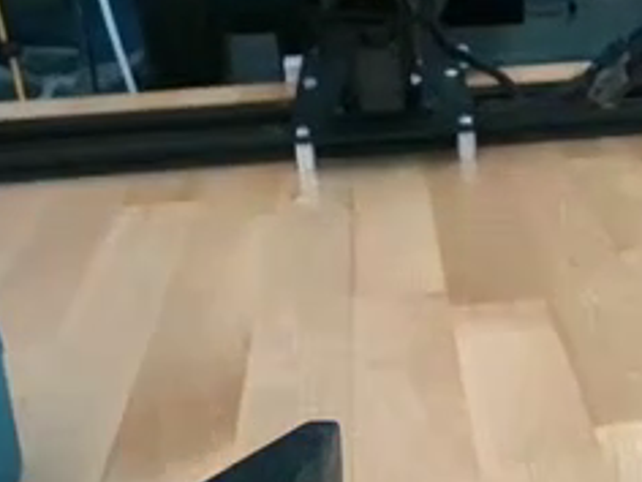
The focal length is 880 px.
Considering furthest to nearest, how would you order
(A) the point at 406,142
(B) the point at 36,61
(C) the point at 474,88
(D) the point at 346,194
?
(B) the point at 36,61 > (C) the point at 474,88 > (A) the point at 406,142 > (D) the point at 346,194

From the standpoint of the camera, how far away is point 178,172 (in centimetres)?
60.9

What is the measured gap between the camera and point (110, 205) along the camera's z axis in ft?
1.88

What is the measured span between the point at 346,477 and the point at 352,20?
0.34m

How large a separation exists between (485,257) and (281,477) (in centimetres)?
38.6

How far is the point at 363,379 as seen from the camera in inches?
14.83

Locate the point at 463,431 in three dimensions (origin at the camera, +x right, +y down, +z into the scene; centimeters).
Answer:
(5.6, 7.5, 33.7)

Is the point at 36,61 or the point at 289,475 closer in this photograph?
the point at 289,475

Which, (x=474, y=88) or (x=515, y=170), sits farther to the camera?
(x=474, y=88)

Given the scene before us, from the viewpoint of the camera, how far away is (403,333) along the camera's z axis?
40.6 centimetres

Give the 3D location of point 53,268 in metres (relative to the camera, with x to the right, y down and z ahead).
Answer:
(-0.140, 0.016, 0.504)

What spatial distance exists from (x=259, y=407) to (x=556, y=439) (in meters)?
0.12

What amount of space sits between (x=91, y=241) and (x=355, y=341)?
0.646 feet

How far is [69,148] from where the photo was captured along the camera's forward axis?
627 mm

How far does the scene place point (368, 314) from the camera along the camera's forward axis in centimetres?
42.4

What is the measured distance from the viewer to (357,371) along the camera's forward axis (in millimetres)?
383

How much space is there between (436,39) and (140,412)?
1.098 feet

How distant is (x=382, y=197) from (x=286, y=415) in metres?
0.21

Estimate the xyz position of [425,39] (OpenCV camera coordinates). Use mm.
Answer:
(71, -132, 590)

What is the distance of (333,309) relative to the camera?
16.97 inches

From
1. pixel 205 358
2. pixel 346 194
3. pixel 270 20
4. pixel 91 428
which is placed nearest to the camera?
pixel 91 428

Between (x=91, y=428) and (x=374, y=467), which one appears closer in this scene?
(x=374, y=467)

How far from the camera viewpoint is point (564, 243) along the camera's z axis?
0.46 m
